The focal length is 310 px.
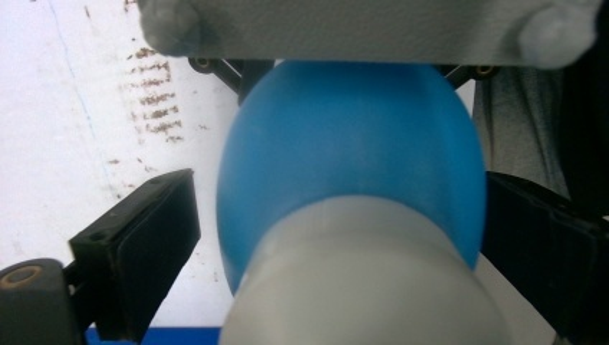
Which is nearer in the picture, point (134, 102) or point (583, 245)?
point (583, 245)

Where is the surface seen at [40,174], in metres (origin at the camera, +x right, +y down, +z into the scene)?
(-0.230, 0.002, 0.269)

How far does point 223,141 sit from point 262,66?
15.5 centimetres

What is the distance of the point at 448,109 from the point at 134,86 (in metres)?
0.236

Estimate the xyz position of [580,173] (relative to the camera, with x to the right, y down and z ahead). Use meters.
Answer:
(0.293, 0.000, 0.328)

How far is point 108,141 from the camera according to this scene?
0.255 metres

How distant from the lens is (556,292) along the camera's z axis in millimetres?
79

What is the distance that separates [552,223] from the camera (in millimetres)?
78

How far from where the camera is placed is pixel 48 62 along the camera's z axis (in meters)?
0.237

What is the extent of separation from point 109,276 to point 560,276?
0.358 feet

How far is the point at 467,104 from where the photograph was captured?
0.232m

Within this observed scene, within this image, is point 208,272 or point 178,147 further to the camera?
point 208,272

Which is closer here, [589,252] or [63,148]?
[589,252]

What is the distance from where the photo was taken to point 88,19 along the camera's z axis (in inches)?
8.84

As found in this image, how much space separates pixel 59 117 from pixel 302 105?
0.260 meters

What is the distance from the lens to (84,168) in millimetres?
265

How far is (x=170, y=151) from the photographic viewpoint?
0.835 feet
